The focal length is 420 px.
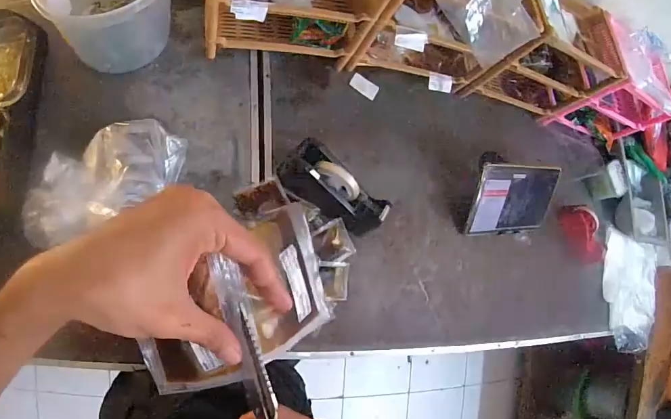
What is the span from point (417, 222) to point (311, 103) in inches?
12.55

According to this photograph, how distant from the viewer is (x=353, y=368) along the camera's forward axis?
1.560 metres

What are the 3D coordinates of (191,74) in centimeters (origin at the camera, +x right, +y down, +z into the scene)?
(-26.4, -27.1, 75.3)

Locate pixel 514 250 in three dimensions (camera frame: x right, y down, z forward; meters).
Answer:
(0.421, 0.077, 0.907)

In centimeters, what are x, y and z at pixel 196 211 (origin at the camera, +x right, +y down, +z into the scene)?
(-6.8, 0.1, 19.6)

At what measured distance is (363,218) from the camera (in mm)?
749

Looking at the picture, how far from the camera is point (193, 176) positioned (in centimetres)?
69.7

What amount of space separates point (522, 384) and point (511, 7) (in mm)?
1627

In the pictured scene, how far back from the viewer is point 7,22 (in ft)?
1.981

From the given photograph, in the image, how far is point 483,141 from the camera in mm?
933

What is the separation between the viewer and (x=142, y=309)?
0.181m

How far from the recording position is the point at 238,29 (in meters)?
0.789

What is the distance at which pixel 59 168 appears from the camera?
0.526 metres

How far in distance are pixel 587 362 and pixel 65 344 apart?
2042mm

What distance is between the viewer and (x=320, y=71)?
86.6cm

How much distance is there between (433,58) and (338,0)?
299 mm

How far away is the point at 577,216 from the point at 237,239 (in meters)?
1.030
